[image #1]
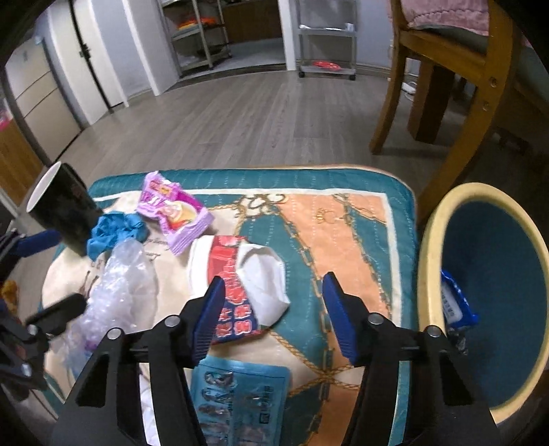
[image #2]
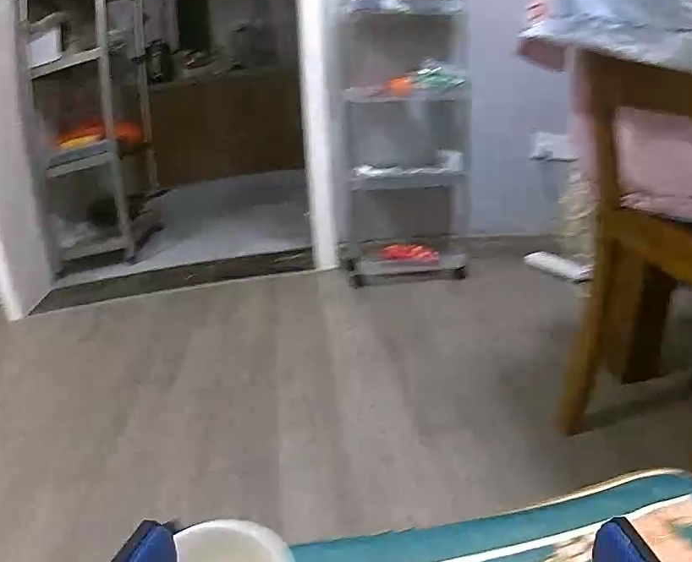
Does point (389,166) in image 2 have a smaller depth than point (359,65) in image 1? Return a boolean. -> false
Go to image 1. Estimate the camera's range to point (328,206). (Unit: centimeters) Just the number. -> 19.6
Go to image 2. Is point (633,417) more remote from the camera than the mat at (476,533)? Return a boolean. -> true
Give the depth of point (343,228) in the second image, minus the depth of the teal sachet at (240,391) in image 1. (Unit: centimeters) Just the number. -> 154.5
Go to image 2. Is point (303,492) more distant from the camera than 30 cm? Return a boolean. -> true
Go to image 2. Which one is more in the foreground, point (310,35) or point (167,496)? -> point (167,496)
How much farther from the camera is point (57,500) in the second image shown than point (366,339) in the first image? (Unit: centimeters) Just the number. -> 69.3
